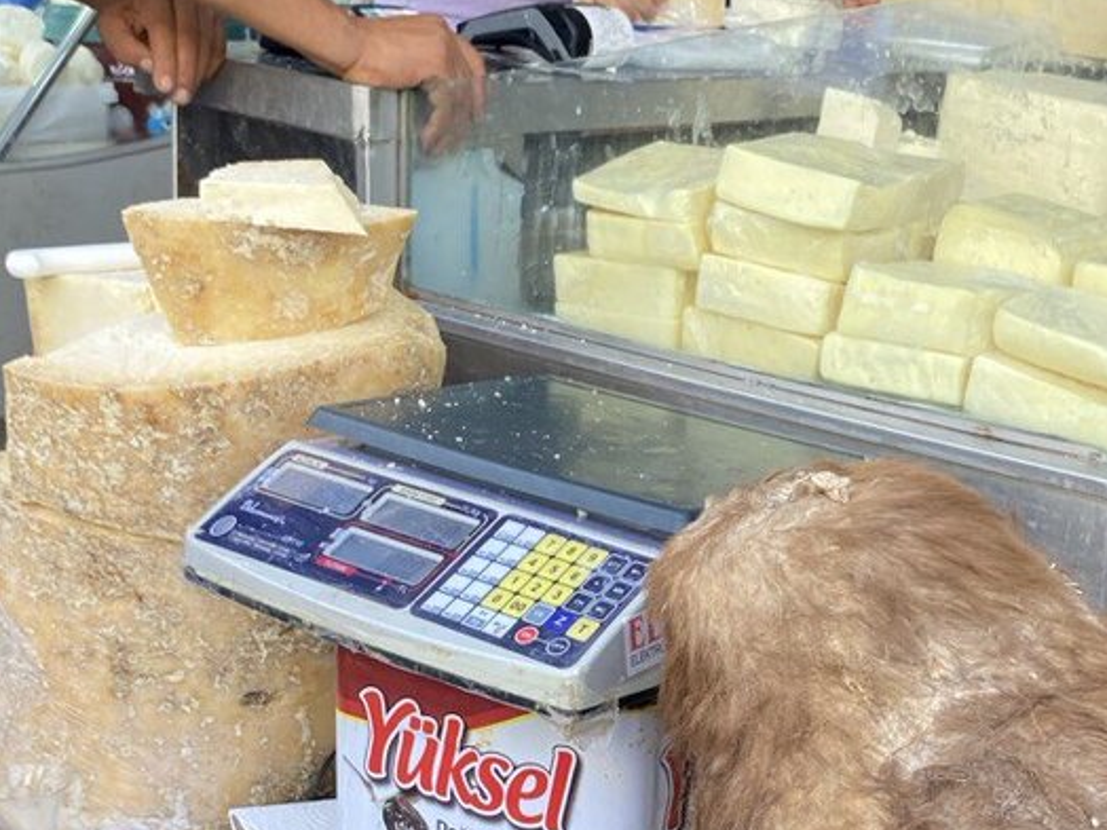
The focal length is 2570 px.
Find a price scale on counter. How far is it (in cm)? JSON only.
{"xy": [484, 531], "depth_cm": 187.6}
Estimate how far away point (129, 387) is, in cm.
202.7
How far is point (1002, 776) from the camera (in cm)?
150.0
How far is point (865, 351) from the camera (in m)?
2.127
